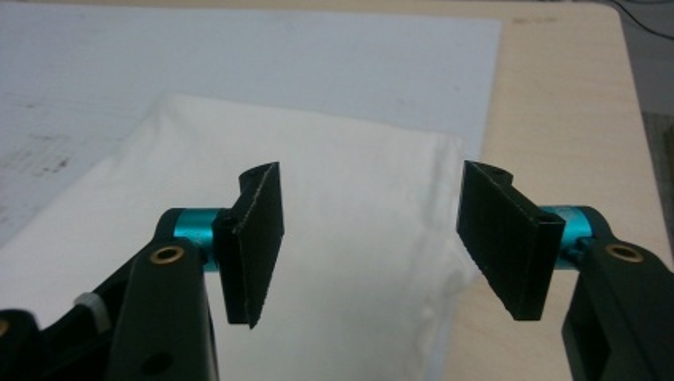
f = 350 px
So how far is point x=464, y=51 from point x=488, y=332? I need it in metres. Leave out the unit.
0.230
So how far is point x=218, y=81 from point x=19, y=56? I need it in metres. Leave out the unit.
0.313
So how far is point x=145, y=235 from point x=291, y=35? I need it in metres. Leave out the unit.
0.244
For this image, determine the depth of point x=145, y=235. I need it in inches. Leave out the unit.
8.5
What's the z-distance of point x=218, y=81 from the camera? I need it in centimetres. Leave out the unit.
31.8
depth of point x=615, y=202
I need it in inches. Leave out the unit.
8.4
